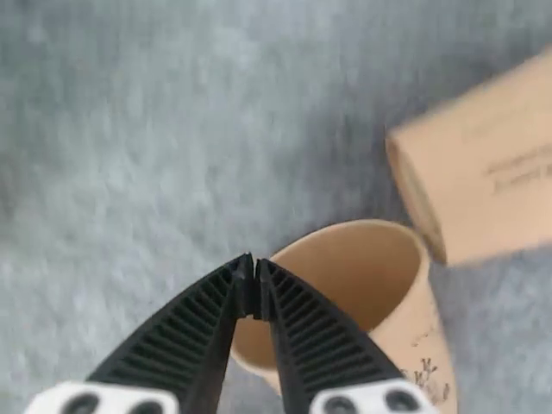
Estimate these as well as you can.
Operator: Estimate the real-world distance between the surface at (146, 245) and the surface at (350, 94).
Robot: 11.1 centimeters
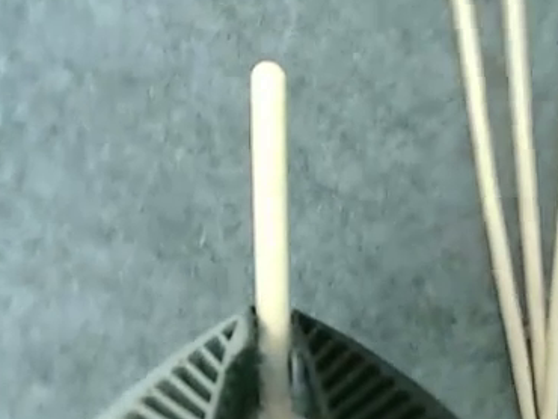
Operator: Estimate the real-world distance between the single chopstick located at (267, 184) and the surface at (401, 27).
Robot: 14.2 centimeters
